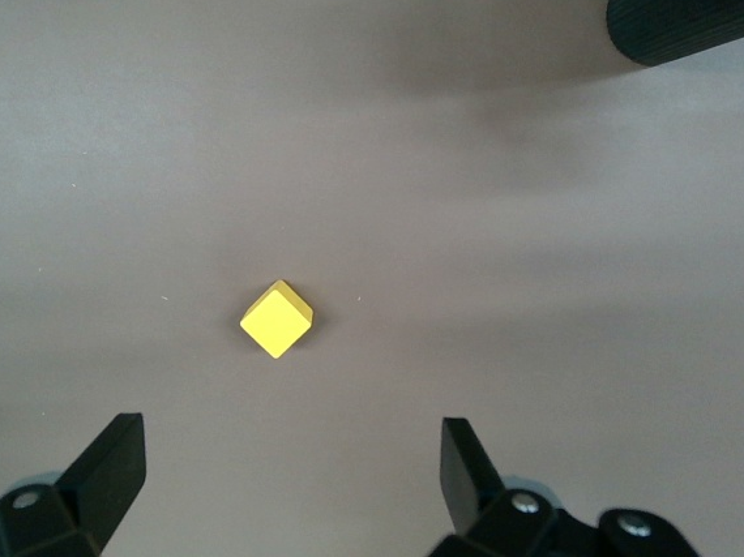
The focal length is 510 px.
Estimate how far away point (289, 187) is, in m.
0.503
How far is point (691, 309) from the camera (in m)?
0.519
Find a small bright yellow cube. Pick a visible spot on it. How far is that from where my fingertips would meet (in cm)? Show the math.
Where the fingertips would meet: at (297, 429), depth ≈ 16.4 cm
Small bright yellow cube: at (279, 316), depth ≈ 46.3 cm
Forward = object depth − fingertip depth = 46.3 − 16.4 = 29.9 cm
Right of the fingertips ≈ -3.6 cm
Down from the fingertips ≈ 0.5 cm
Straight-line distance = √(forward² + right² + down²) = √(29.9² + (-3.6)² + 0.5²) = 30.1 cm
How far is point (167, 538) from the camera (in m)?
0.559
